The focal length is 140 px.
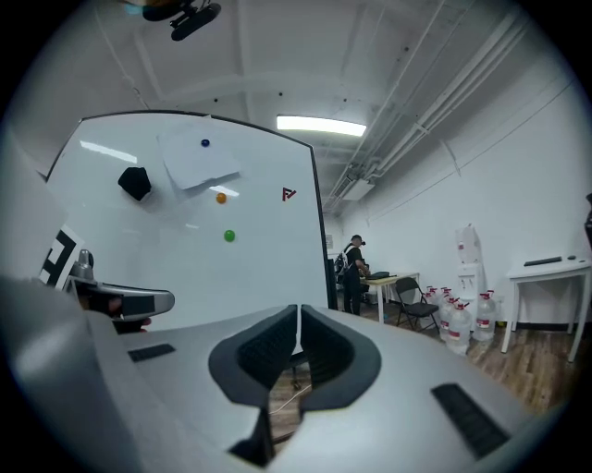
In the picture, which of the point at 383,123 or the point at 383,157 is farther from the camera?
the point at 383,157

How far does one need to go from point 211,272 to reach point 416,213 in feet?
10.306

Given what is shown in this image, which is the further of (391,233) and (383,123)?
(391,233)

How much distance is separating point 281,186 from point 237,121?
0.361 meters

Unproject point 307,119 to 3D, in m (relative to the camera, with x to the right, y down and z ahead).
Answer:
(0.096, -1.497, 1.475)

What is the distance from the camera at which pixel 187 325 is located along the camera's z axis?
0.268 m

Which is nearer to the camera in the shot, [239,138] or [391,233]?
[239,138]

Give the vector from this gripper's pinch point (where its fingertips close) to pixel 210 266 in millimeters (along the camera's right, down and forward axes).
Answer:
(-236, 28, 231)

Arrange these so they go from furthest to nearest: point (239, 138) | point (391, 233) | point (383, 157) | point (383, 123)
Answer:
1. point (391, 233)
2. point (383, 157)
3. point (383, 123)
4. point (239, 138)

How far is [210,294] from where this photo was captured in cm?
32.1

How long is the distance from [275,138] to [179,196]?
0.470m

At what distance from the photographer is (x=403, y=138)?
1.626 meters

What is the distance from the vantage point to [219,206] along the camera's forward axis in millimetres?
382

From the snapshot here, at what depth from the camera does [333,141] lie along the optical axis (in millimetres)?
2544

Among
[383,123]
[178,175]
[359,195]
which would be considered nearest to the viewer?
[178,175]

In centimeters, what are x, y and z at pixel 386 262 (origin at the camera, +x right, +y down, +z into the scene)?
(214.2, 65.2, 312.9)

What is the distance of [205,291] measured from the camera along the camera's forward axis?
31.7cm

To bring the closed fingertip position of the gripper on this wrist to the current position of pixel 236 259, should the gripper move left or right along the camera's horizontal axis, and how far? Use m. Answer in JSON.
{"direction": "left", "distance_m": 0.176}

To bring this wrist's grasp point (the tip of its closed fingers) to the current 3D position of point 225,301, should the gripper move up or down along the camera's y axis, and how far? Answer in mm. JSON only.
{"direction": "down", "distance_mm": 126}

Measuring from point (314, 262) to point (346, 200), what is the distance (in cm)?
482.3

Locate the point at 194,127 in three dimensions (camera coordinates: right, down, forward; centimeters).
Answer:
(-39.4, -40.9, 36.9)

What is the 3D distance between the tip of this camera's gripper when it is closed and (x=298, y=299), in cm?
38.1

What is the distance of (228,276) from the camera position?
356 mm

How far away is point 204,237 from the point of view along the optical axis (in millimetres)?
344

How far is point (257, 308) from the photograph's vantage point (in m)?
0.378

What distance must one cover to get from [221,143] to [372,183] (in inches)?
141.46

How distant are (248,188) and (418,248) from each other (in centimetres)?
301.0
